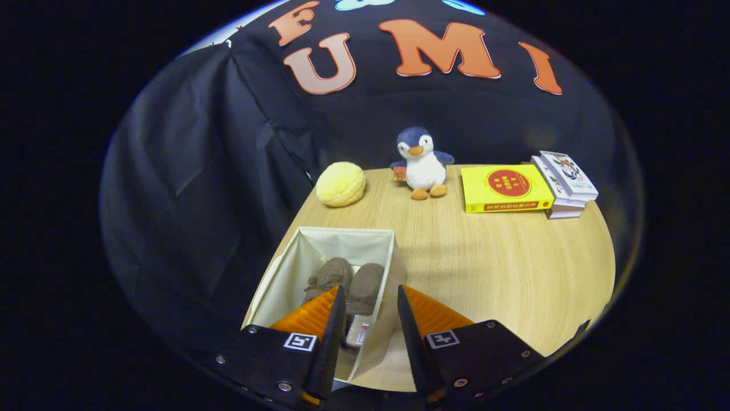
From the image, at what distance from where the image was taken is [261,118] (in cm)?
74.3

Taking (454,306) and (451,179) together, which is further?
(451,179)

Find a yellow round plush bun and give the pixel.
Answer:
[340, 183]

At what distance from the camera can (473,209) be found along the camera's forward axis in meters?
0.446

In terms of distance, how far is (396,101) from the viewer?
575 mm

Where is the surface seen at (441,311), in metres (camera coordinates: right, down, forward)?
(0.045, 0.071, 0.096)

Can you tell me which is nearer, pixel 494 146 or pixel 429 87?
pixel 429 87

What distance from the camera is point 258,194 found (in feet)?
2.796

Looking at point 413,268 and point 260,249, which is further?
point 260,249

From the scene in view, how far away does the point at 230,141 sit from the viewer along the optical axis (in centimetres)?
66.4

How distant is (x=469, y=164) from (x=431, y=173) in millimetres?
309

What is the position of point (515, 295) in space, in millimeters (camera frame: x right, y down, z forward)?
(310, 204, 271)

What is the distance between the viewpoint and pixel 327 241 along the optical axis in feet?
1.143

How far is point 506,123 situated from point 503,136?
6.5cm

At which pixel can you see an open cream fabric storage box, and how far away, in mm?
(348, 235), 312 mm

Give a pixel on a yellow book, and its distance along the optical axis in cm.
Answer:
(505, 188), 42.1 cm

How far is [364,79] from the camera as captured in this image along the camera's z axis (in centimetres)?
52.7

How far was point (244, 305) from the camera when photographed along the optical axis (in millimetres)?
699

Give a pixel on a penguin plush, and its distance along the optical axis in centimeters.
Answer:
(422, 162), 49.2 centimeters

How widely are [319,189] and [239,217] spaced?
52.9 centimetres

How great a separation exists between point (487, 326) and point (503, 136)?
75.5 cm
